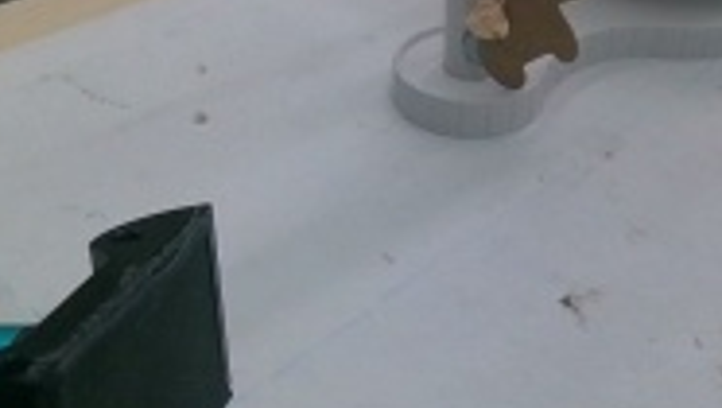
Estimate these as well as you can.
distance from the surface at (9, 40) to the surface at (510, 79): 21.6 cm.
the surface at (510, 79) camera distance: 30.3 cm.
distance from the surface at (36, 277) to the surface at (207, 169): 6.7 cm.
